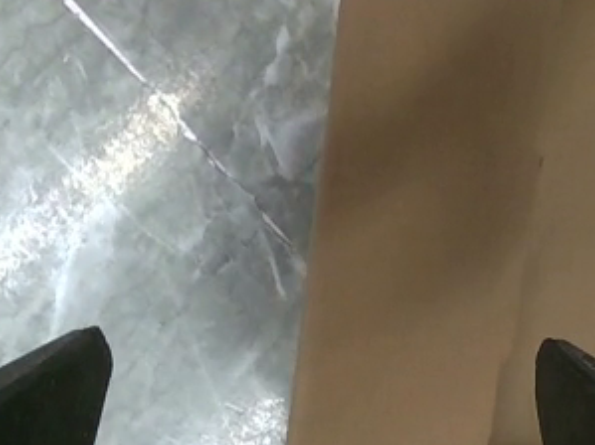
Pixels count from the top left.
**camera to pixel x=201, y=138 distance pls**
Its depth is about 252 mm.

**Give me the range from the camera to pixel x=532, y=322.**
Estimated at 261 mm.

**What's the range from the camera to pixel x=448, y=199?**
About 196 mm from the camera.

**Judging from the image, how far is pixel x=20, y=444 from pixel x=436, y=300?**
Roughly 117 mm in a straight line.

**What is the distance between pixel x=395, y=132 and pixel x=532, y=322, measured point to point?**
That's roughly 108 mm.

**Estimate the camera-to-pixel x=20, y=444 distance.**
Looks like 113 mm.

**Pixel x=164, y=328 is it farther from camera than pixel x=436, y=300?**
yes

